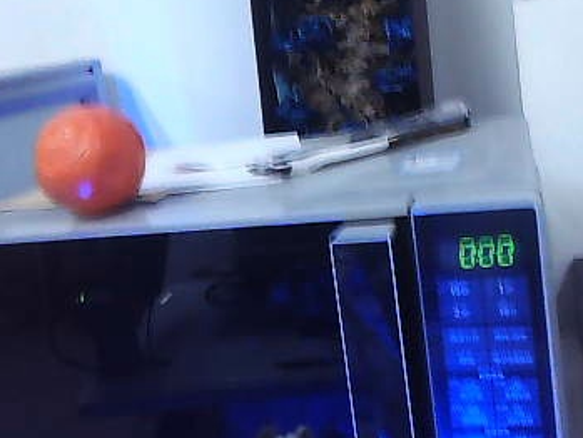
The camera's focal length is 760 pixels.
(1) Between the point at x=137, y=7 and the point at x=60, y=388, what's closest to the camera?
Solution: the point at x=60, y=388
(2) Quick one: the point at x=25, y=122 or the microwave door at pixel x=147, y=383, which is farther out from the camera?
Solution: the point at x=25, y=122
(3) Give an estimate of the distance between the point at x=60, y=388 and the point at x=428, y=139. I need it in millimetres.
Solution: 353 mm
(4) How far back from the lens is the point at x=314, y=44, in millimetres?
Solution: 957 mm
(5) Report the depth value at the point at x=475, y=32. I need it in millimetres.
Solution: 997 mm
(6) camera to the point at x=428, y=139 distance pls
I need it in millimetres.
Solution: 664 mm
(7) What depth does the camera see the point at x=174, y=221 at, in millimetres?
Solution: 521 mm
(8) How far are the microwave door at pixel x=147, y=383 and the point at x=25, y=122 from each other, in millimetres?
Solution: 536 mm
